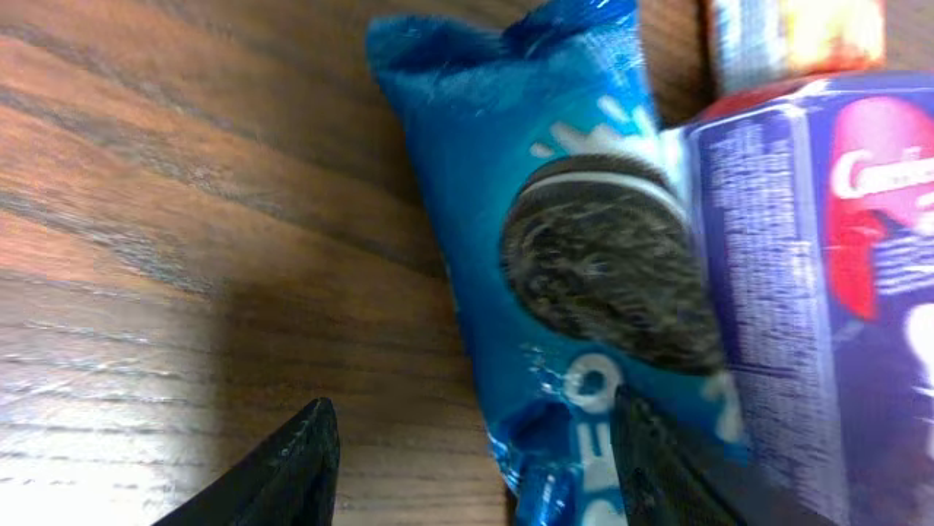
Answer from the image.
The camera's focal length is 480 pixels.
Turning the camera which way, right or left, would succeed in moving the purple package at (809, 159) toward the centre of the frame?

right

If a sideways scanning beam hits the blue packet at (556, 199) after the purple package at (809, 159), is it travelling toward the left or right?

left

